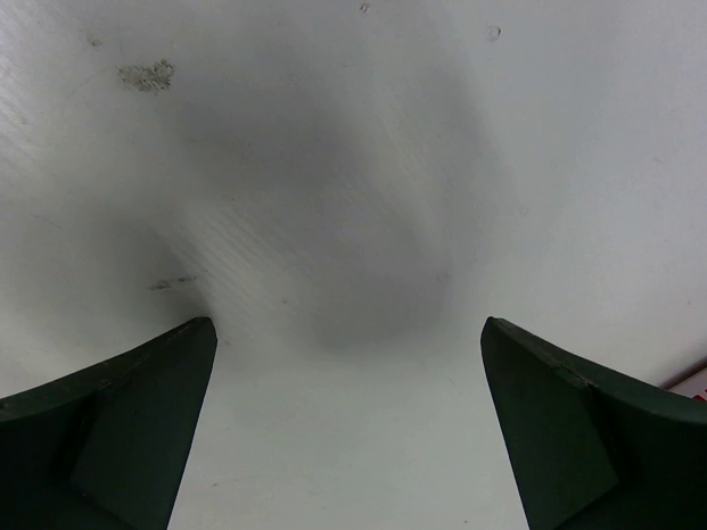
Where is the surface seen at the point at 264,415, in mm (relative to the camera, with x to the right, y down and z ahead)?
(-37, 63, 186)

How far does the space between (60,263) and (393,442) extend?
0.178 m

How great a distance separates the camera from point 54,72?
0.094 meters

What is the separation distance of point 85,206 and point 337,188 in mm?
68

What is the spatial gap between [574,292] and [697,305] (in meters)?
0.103

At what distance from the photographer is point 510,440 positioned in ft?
0.399

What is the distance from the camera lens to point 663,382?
0.299m

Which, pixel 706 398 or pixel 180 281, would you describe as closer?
pixel 180 281

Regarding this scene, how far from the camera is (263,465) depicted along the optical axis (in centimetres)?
20.8

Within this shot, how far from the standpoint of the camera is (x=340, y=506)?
258 mm

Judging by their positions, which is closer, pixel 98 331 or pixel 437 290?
pixel 98 331

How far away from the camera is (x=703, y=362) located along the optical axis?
0.990ft

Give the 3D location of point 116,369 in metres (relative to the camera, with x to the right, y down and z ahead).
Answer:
(-0.051, 0.022, 0.095)

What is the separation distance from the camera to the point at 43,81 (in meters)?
0.094

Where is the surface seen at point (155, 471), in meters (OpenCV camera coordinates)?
(-0.046, 0.048, 0.104)

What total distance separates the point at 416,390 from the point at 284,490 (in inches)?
3.44

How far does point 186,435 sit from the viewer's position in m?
0.123

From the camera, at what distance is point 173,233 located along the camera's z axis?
125 millimetres

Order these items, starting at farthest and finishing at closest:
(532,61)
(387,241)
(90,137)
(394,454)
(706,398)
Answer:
(706,398)
(394,454)
(387,241)
(532,61)
(90,137)

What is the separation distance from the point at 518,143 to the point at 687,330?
0.204 m

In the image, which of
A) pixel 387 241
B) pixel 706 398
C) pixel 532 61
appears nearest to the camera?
pixel 532 61

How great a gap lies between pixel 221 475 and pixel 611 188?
20.5 centimetres

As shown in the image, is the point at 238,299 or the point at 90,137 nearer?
the point at 90,137
